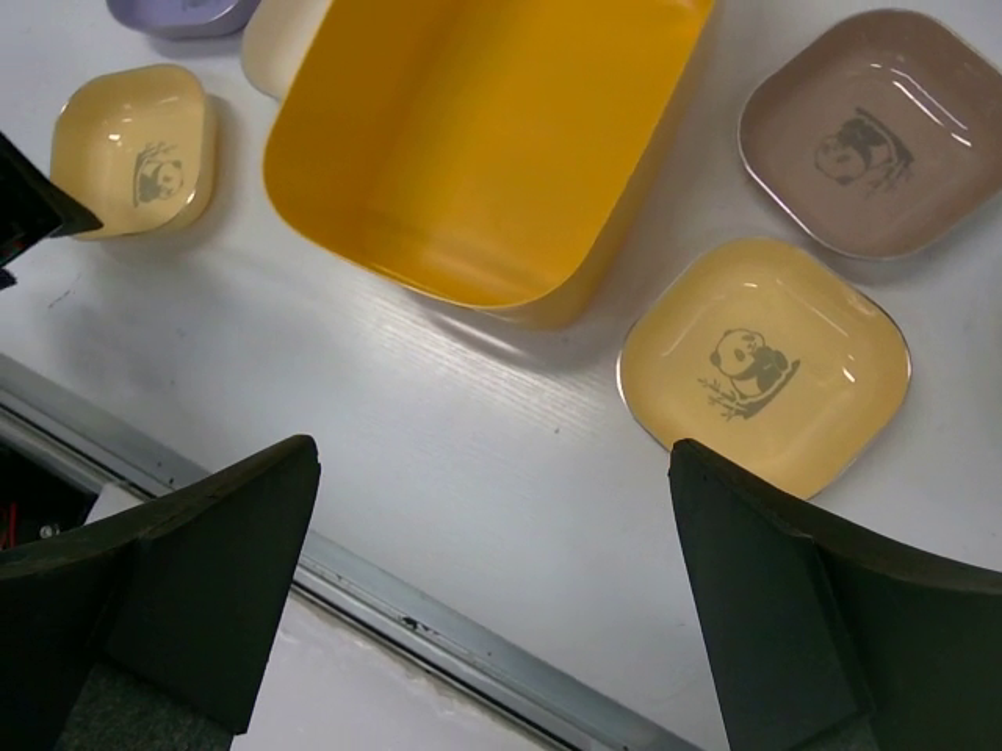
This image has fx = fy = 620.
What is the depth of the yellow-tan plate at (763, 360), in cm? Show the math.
Real span ≈ 14.4 cm
Edge pixels: (673, 286), (855, 454)
Span in pixels = sqrt((855 - 673)^2 + (454 - 286)^2) = 248 px
Distance = focal length * real span / span in pixels = 620 * 14.4 / 248 = 36.0 cm
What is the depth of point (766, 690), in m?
0.092
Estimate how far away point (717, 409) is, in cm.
38.7
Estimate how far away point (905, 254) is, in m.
0.359
